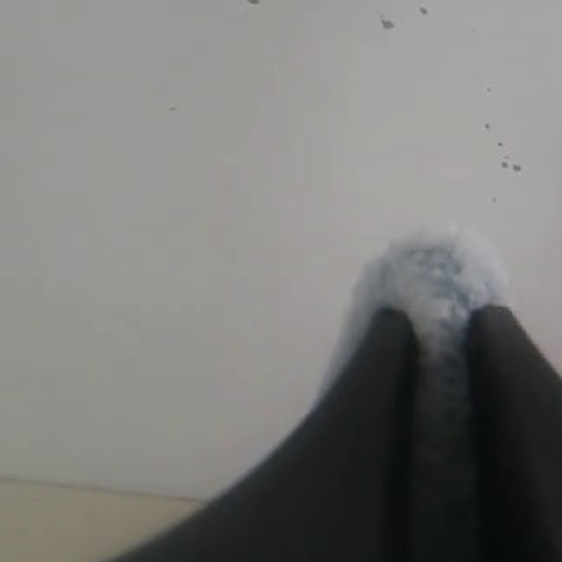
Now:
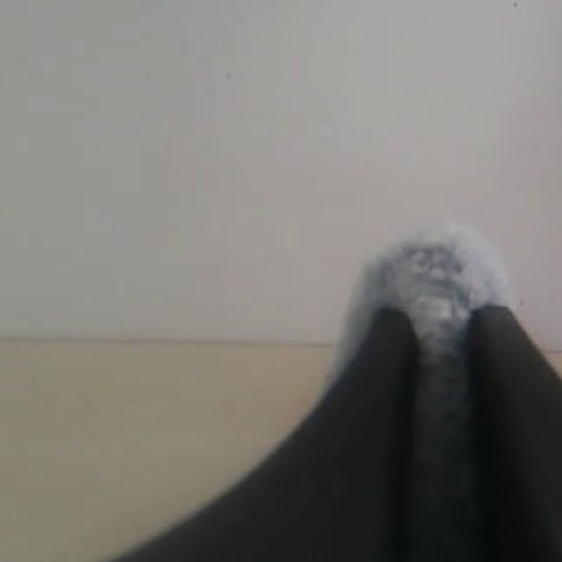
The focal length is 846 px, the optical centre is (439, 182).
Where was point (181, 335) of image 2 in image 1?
[134, 485]
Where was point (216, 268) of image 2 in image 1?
[179, 421]
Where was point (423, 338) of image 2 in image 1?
on the gripper
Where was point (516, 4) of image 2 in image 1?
[495, 200]
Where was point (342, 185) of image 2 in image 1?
[314, 351]
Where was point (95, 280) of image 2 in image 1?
[57, 423]
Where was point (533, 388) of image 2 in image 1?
on the gripper
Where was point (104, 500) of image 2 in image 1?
out of view
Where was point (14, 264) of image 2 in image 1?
out of view
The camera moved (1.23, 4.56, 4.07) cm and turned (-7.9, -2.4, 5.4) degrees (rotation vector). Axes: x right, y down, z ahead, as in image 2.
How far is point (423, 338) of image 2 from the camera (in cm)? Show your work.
In image 1: it moves with the camera, so can't triangulate
Estimated depth ~ 12.1 cm
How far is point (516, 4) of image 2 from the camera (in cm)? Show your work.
In image 1: (495, 200)
Lens distortion: small
With the camera's turn undone = (495, 200) rotated by (7.9, 2.4, -5.4) degrees = (527, 76)
Disparity in y = 76 - 4 = 72 px
Pixels from centre = 76 - 182 = -106 px
Depth = (focal length * move down - pixels from centre * move ahead) / disparity = (846 * 4.56 - (-106) * 4.07) / 72 = (3857.76 - (-431.42)) / 72 = 4289.18 / 72 = 59.6 cm
